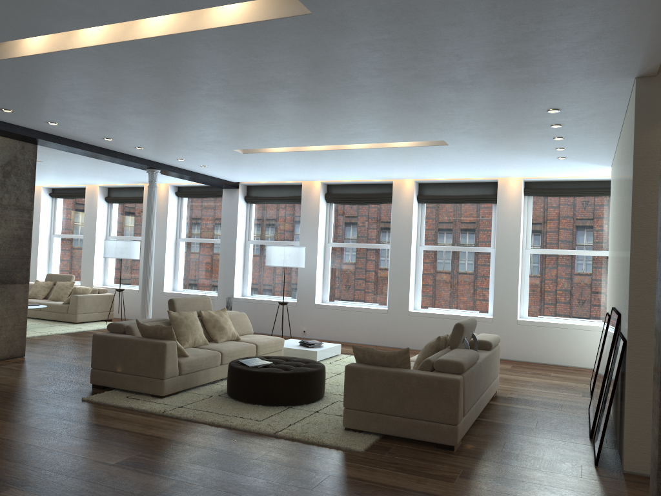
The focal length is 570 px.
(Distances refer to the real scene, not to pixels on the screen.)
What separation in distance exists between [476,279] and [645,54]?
6404 mm

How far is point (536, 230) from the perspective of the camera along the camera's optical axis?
9.70 metres

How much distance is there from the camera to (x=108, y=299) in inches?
478

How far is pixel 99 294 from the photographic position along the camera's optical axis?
11914 millimetres

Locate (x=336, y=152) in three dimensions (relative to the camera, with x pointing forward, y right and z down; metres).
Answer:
(7.93, 0.08, -1.32)

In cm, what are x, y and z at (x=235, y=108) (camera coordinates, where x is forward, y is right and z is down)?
(584, -97, -142)

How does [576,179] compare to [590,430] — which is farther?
[576,179]

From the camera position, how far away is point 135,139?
7674mm

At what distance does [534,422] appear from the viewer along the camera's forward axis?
561 cm

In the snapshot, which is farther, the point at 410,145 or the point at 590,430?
the point at 410,145

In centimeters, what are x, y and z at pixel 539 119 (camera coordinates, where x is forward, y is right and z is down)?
(573, 209, -128)

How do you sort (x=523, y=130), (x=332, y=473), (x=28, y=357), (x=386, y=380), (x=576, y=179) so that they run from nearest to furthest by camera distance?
1. (x=332, y=473)
2. (x=386, y=380)
3. (x=523, y=130)
4. (x=28, y=357)
5. (x=576, y=179)

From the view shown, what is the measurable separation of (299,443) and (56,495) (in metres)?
1.84

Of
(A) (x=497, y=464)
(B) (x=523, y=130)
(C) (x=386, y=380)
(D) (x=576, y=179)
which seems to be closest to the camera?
(A) (x=497, y=464)

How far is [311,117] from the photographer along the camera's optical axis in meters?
6.07

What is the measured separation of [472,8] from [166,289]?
10353mm

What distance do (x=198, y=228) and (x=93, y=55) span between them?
26.9 ft

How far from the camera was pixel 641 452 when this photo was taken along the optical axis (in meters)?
4.26

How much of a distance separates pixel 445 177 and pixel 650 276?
5566 millimetres

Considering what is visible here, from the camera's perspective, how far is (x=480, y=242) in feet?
33.0

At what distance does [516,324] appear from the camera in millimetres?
9415

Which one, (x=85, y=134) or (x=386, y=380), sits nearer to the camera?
(x=386, y=380)

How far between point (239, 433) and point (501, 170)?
5.88m
